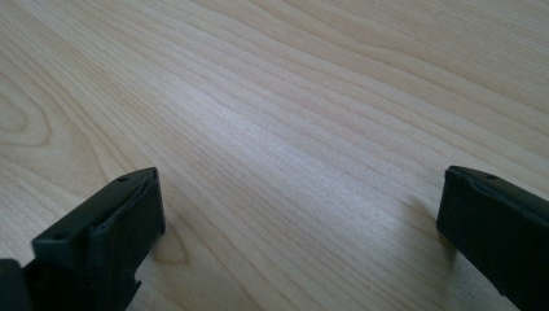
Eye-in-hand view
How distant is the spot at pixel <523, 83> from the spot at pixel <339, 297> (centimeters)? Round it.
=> 12
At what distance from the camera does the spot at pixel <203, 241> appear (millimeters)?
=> 94
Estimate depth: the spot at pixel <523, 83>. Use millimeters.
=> 124
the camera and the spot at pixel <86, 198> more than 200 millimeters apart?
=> No
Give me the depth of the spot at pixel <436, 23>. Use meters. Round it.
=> 0.14
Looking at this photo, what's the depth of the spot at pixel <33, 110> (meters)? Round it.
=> 0.12
